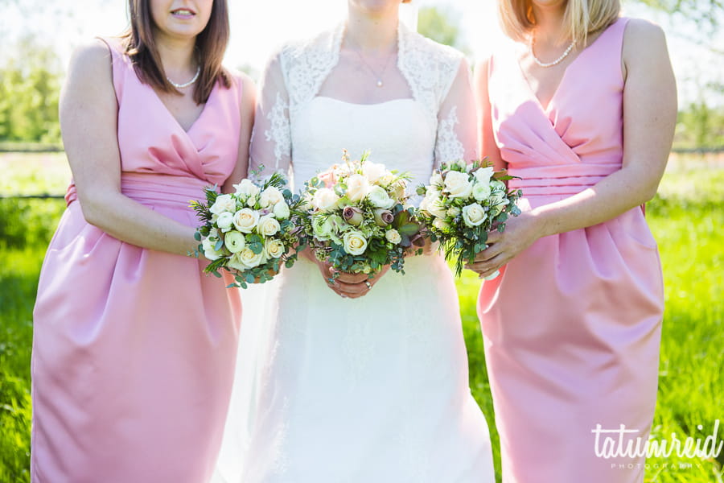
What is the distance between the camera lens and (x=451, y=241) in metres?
2.85

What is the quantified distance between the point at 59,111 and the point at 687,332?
5499mm

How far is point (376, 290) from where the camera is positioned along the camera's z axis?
3307mm

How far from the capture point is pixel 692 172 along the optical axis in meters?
16.1

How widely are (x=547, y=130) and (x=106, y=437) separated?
7.98ft

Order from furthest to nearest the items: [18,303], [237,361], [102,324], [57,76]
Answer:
[57,76]
[18,303]
[237,361]
[102,324]

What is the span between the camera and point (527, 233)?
2982mm

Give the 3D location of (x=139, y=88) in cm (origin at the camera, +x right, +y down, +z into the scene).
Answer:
(-100, -69, 309)

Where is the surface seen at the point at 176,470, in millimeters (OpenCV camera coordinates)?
(-857, 1058, 3168)

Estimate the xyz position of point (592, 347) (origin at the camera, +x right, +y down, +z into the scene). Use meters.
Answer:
(1.05, 0.48, 3.11)

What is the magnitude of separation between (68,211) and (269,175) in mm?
1013

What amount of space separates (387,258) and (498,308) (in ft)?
2.81

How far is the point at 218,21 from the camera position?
337 centimetres

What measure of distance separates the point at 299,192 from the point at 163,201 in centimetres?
67

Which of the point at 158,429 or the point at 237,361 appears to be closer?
the point at 158,429

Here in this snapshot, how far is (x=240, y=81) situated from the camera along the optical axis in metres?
3.50

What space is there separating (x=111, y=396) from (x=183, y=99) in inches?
55.6

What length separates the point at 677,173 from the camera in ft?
54.2

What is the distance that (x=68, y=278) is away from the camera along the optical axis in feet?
10.2

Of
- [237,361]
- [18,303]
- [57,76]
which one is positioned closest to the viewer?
[237,361]

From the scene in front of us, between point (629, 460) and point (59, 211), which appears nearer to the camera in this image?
point (629, 460)

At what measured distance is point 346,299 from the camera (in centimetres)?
329

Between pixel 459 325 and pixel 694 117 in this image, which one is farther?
pixel 694 117
